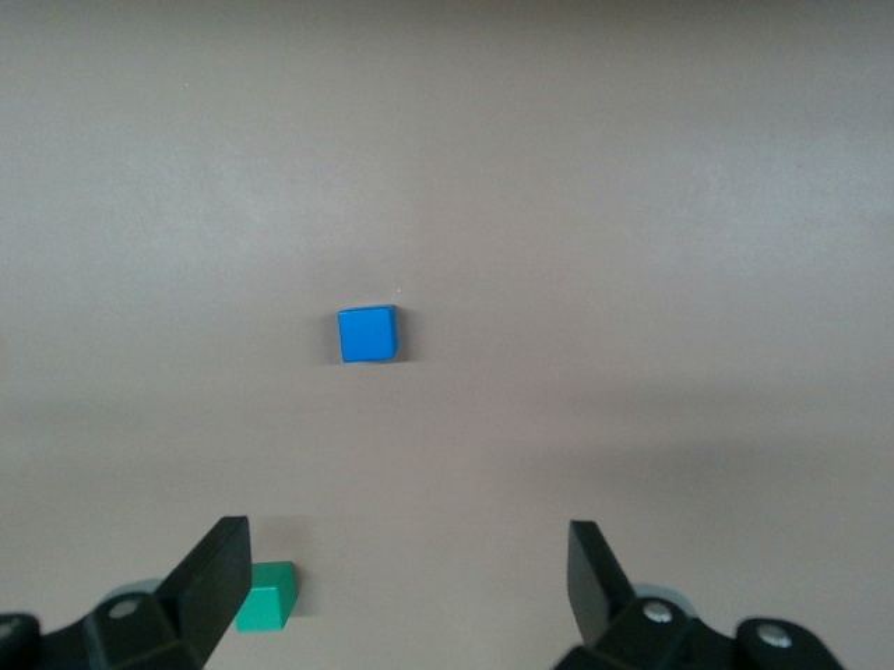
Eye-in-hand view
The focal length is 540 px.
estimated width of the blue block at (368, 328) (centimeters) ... 5.3
